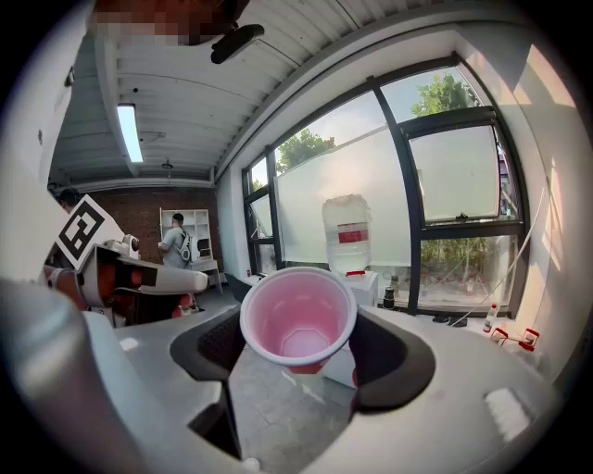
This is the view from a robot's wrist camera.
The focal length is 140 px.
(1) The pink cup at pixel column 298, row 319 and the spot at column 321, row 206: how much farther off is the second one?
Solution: about 1.45 m
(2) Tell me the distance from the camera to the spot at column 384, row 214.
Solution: about 1.09 m
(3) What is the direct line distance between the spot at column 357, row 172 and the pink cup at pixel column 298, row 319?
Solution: about 1.42 m
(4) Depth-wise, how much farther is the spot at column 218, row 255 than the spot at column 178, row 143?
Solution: about 1.58 m
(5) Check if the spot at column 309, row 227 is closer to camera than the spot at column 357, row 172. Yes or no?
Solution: no
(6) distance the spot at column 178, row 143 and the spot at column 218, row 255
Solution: about 2.63 m
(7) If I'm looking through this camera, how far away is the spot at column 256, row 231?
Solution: about 2.78 m
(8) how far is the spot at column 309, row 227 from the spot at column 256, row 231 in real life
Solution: about 1.43 m
